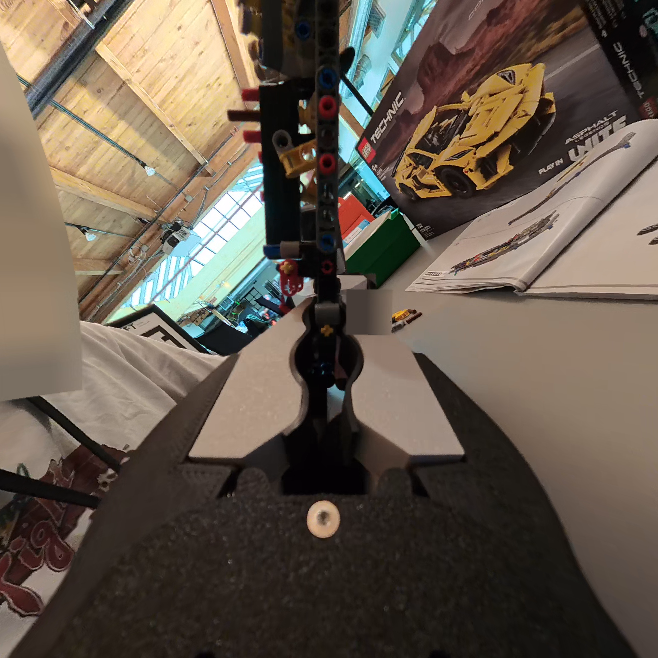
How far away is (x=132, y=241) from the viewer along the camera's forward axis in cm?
448.4

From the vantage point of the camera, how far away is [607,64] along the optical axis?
10.48 inches

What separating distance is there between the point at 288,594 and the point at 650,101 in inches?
19.25

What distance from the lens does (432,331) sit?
323mm

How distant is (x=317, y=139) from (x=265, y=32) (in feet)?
0.132

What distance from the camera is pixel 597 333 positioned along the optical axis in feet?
0.559

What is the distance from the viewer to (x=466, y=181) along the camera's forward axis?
462 mm

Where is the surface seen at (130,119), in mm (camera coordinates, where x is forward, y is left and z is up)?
(3163, 2276, 2397)

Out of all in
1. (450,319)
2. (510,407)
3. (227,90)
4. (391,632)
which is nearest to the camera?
(391,632)

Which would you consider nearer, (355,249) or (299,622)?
(299,622)

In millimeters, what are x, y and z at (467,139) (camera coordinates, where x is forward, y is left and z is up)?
(411, -207, 282)

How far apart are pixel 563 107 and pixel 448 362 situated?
32.4cm

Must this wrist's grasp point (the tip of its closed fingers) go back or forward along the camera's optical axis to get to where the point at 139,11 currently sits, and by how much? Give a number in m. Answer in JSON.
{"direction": "forward", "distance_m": 2.293}

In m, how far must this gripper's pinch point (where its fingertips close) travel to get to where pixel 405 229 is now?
0.568

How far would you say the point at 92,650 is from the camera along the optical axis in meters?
0.037

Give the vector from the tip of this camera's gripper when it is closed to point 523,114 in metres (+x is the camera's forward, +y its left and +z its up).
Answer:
(0.189, -0.241, 0.250)

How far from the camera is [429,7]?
13.271ft

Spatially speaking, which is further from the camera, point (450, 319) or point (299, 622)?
point (450, 319)

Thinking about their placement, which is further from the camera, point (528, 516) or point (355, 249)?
point (355, 249)

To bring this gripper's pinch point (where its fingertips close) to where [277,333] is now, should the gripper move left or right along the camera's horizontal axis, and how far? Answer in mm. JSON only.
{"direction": "left", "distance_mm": 19}

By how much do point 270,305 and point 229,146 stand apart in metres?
3.173

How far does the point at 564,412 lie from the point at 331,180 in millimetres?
170

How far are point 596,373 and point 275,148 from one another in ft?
0.659

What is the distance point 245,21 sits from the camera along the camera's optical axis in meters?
0.097

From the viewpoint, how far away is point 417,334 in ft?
1.133

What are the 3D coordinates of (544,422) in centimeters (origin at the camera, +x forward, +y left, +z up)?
(15.5, -12.1, -5.2)

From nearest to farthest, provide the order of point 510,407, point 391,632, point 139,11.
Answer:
point 391,632
point 510,407
point 139,11
